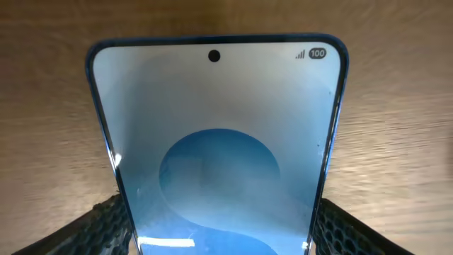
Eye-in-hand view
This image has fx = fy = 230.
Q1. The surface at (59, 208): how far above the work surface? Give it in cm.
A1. 0.0 centimeters

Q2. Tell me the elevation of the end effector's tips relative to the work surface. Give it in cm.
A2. 4.6 centimeters

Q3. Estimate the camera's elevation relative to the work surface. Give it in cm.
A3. 12.3 centimeters

